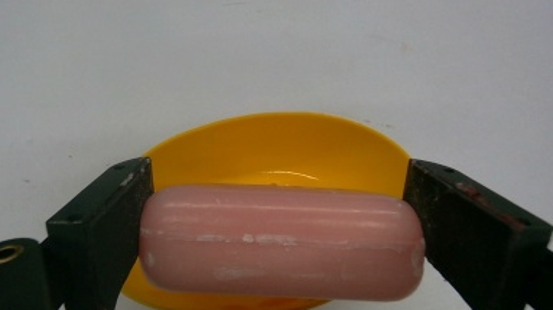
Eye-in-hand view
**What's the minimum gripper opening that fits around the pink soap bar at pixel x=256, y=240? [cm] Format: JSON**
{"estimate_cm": 2.7}

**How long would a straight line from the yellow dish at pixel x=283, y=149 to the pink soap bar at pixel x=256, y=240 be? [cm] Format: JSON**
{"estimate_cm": 7.5}

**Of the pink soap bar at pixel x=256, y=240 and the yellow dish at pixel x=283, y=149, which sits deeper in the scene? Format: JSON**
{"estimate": "yellow dish"}

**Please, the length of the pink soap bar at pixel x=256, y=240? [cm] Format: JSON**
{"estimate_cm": 7.1}

